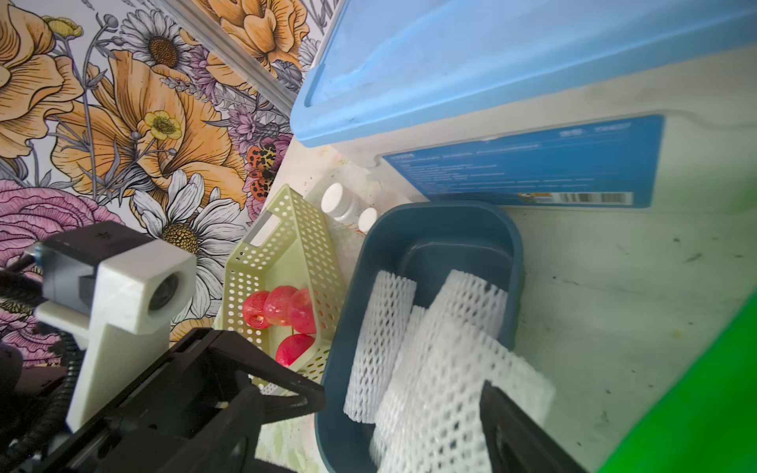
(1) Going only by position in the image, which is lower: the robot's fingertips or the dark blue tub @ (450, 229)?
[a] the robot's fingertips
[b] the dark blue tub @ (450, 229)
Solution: a
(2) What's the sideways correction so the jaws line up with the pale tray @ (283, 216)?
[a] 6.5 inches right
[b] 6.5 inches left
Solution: b
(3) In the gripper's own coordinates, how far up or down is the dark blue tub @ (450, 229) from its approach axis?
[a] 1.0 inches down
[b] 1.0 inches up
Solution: a
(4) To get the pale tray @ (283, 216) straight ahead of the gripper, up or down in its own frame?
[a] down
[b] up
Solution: a
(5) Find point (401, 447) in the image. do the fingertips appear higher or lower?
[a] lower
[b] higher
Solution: b
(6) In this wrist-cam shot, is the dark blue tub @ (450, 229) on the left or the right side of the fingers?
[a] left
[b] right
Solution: b
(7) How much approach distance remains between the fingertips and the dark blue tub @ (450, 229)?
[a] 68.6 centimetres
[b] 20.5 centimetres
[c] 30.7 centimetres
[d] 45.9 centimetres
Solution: b
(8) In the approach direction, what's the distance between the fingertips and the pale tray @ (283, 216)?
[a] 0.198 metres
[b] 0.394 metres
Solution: b
